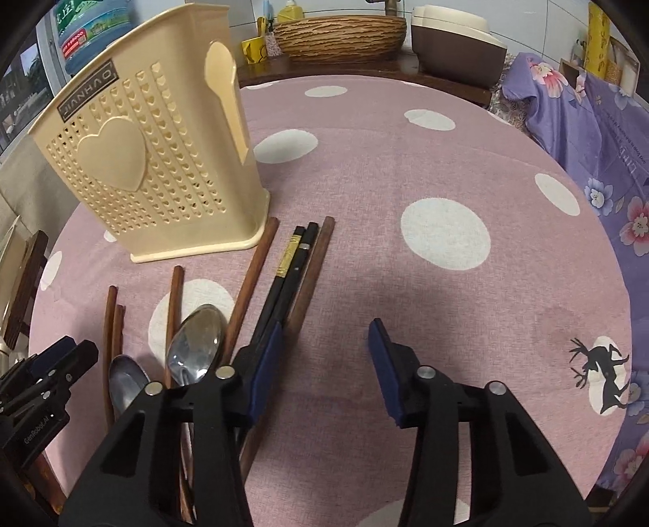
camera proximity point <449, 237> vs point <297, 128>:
Point <449, 237>.
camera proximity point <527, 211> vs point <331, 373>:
Point <331, 373>.
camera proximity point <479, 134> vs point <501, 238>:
Point <501, 238>.
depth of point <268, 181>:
21.1 centimeters.
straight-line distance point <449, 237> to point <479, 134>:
20.6 centimeters.
